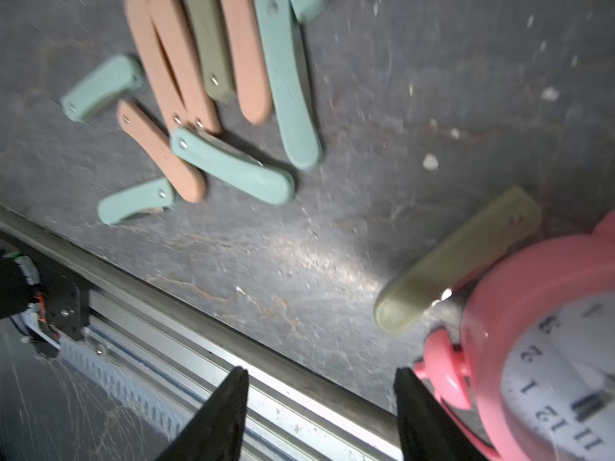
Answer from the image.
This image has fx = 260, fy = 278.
- If the pink clock at pixel (592,351) and the lone olive knife at pixel (458,259) were both pushed rightward across the camera's view, which of the pink clock at pixel (592,351) or the lone olive knife at pixel (458,259) would be in the lead?
- The pink clock.
- If the image's left-right axis were kept as is, which side of the lone olive knife at pixel (458,259) would the pink clock at pixel (592,351) be on: right or left?
- Right.
